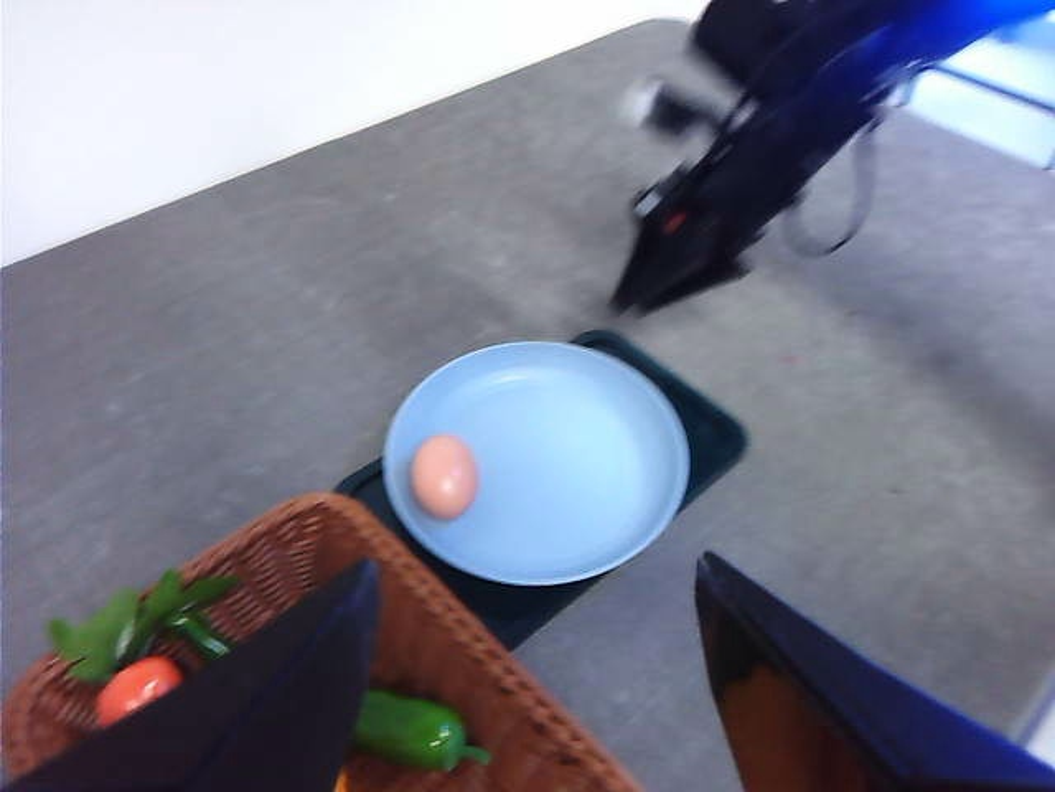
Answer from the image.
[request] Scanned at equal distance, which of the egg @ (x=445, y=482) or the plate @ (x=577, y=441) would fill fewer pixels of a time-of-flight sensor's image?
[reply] the egg
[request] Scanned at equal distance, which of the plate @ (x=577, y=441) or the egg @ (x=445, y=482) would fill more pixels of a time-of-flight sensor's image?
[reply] the plate
